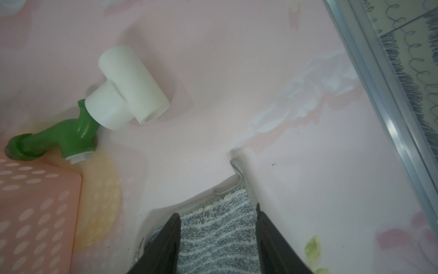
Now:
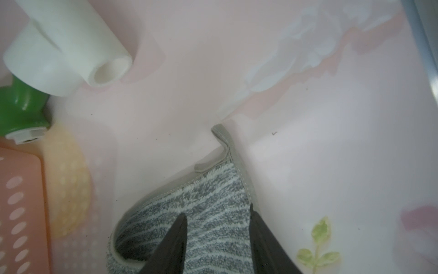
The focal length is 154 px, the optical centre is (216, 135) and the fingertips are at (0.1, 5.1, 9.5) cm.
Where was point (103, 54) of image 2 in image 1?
[155, 105]
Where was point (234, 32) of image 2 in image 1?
[244, 90]
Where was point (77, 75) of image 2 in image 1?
[132, 116]
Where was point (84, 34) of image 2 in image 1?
[144, 92]
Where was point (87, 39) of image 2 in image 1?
[146, 95]
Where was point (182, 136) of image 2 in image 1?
[202, 163]
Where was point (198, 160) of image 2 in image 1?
[216, 185]
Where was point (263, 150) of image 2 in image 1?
[267, 177]
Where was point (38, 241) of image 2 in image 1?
[66, 250]
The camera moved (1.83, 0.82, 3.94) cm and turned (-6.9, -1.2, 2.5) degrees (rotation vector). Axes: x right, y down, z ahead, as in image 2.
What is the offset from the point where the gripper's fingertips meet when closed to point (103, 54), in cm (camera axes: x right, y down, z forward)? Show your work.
Match in image 1: (155, 105)
Lens distortion: small
Corrected for the turn = (155, 105) rotated by (6.9, 1.2, -2.5) degrees = (155, 88)
Parallax in x = 155 − 103 = 52 px
Pixels from centre = 155 − 216 = -61 px
Depth = (focal length × move right − pixels from centre × move ahead) / parallax = (154 × 1.83 − (-61) × 3.94) / 52 = (281.82 − (-240.34)) / 52 = 522.16 / 52 = 10.0 cm
Right of the camera ≈ -7.4 cm
Down from the camera ≈ -4.9 cm
Offset = (right, down, depth) − fingertips = (-7.4, -4.9, 10.0) − (0.1, 5.1, 9.5) = (-7.5, -10.0, 0.5) cm
Between the fingers? no
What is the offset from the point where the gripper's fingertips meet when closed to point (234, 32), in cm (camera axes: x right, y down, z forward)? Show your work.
Match in image 1: (244, 90)
Lens distortion: small
Corrected for the turn = (244, 90) rotated by (6.9, 1.2, -2.5) degrees = (246, 67)
Parallax in y = 67 − 32 = 35 px
Pixels from centre = 67 − 135 = -68 px
Depth = (focal length × move down − pixels from centre × move ahead) / parallax = (154 × 0.82 − (-68) × 3.94) / 35 = (126.28 − (-267.92)) / 35 = 394.2 / 35 = 11.3 cm
Right of the camera ≈ 1.3 cm
Down from the camera ≈ -7.0 cm
Offset = (right, down, depth) − fingertips = (1.3, -7.0, 11.3) − (0.1, 5.1, 9.5) = (1.2, -12.1, 1.8) cm
Between the fingers? no
